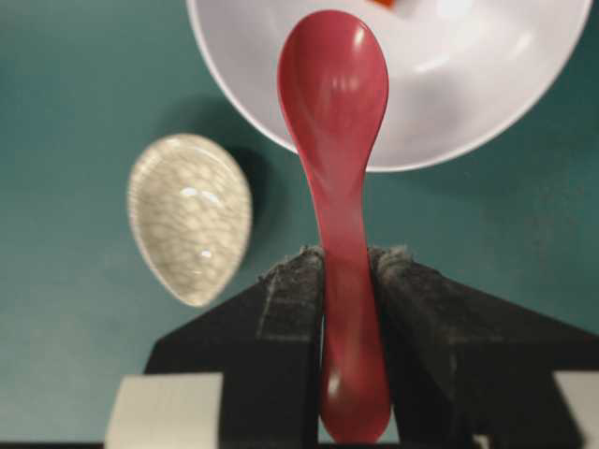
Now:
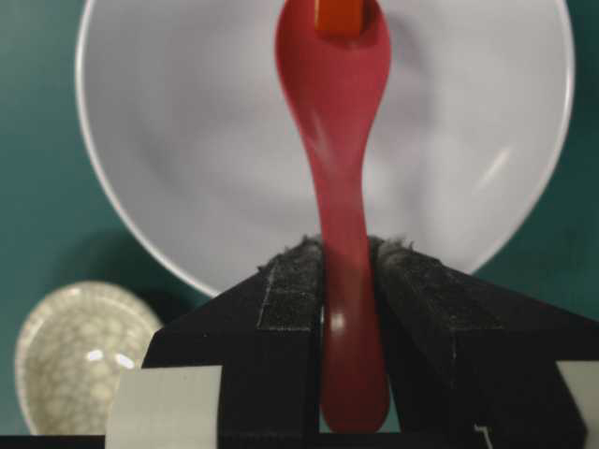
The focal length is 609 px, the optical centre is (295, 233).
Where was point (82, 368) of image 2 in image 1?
[178, 203]
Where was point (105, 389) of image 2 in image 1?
[196, 221]
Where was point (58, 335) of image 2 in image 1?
[161, 174]
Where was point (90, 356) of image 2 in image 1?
[185, 195]
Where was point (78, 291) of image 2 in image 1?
[178, 141]
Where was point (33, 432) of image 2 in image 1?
[142, 250]
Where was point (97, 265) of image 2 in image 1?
[194, 121]
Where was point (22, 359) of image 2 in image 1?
[134, 191]
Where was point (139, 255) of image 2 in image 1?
[228, 116]
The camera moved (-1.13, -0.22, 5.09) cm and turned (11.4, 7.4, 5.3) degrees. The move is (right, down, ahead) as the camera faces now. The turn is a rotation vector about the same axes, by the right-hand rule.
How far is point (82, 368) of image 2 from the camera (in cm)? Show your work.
In image 1: (178, 203)
Lens distortion: small
Corrected for the turn = (178, 203) rotated by (-11.4, -7.4, -5.3) degrees = (95, 341)
Parallax in y = 341 - 368 = -27 px
Pixels from centre = 341 - 233 = 108 px
Depth = (focal length * move down - pixels from centre * move ahead) / parallax = (609 * (-0.22) - 108 * 5.09) / (-27) = (-133.98 - 549.72) / (-27) = -683.7 / (-27) = 25.3 cm
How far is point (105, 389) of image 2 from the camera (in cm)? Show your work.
In image 1: (196, 221)
Lens distortion: small
Corrected for the turn = (196, 221) rotated by (-11.4, -7.4, -5.3) degrees = (115, 358)
Parallax in y = 358 - 389 = -31 px
Pixels from centre = 358 - 233 = 125 px
Depth = (focal length * move down - pixels from centre * move ahead) / parallax = (609 * (-0.22) - 125 * 5.09) / (-31) = (-133.98 - 636.25) / (-31) = -770.23 / (-31) = 24.8 cm
